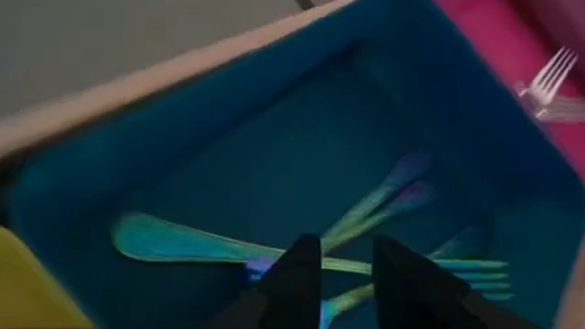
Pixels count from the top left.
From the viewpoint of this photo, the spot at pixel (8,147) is 6.8 inches away.
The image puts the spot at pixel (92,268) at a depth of 6.8 inches.
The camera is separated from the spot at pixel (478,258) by 10.4 inches.
